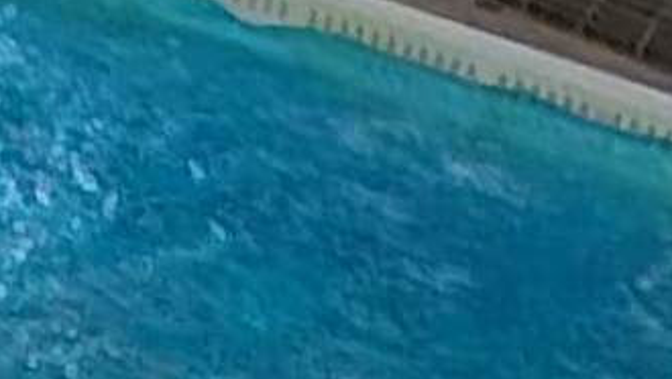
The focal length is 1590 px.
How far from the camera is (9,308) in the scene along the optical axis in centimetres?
64.4

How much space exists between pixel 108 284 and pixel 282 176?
108 mm

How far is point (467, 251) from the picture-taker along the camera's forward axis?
2.356ft

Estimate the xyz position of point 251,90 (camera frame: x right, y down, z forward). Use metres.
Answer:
(-0.041, -0.048, 0.773)

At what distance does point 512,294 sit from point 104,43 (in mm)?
241

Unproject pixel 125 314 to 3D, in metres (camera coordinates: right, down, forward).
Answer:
(-0.086, 0.051, 0.648)

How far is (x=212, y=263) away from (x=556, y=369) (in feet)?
0.498

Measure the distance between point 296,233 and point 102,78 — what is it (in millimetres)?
134

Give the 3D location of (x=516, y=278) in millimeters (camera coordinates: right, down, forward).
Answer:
(80, 39, 711)

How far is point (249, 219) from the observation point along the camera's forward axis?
0.701 m

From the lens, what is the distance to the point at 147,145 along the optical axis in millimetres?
730

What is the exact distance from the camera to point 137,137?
2.415 ft

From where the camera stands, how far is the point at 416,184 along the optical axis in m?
0.743

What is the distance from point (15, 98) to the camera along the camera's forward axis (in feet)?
2.437

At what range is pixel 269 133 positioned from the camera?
29.49 inches

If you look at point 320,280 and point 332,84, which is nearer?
point 320,280

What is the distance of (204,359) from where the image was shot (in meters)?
0.635

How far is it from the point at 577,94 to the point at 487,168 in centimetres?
5.4

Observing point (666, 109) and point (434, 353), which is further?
point (666, 109)

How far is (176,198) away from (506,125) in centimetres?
17.3

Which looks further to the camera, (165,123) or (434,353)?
(165,123)
